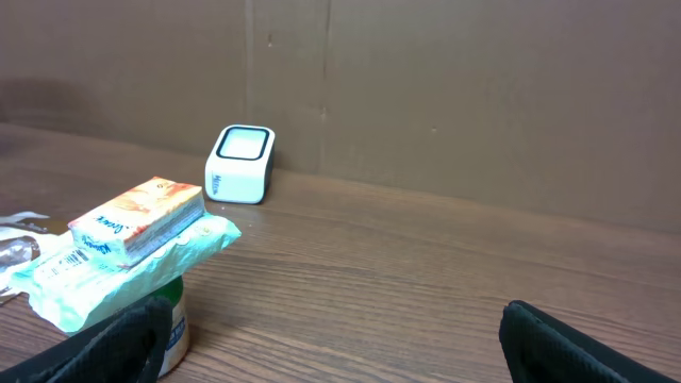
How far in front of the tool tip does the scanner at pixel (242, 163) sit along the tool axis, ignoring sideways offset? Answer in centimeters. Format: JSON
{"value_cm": 40.7}
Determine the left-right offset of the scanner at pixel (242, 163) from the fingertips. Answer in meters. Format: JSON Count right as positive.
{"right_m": -0.143}
